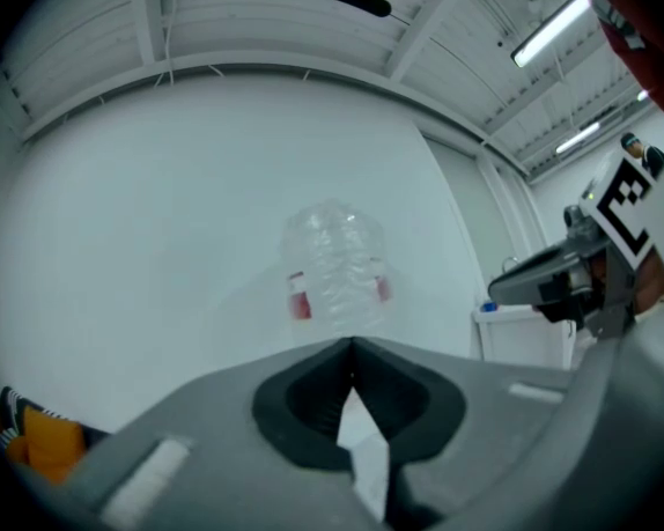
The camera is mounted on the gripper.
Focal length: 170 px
(1) How far is the surface at [315, 339] away from the surface at [449, 190]? Measure in centimetres. Digits only.
Solution: 140.6
(2) So which is further, the surface at [407, 192] or the surface at [336, 334]?
Solution: surface at [407, 192]
(3) Camera-to-surface at [467, 249] range? Measure in centimetres. Digits only.
Solution: 100.8
